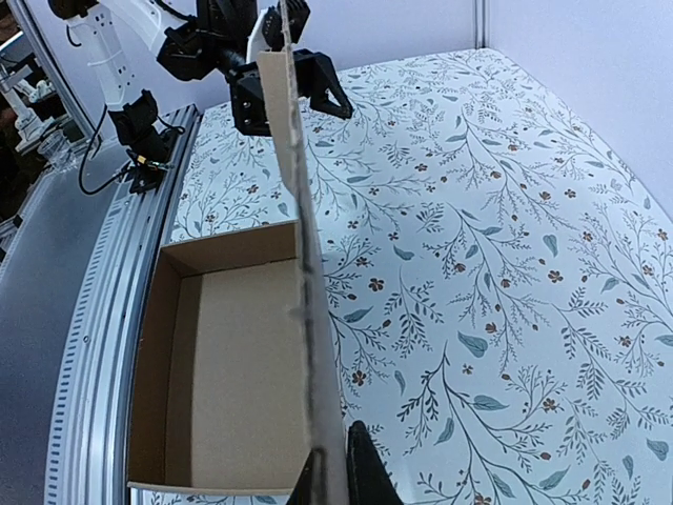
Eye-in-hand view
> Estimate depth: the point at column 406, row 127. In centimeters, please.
55.2 cm
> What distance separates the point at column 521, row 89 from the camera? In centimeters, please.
58.0 cm
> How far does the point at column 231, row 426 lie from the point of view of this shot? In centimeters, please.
30.3 cm
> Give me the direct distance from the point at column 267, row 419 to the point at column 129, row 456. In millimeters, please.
133 mm
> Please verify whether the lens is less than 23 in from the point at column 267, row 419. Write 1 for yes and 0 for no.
1
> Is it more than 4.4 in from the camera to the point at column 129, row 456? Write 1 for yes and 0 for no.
1
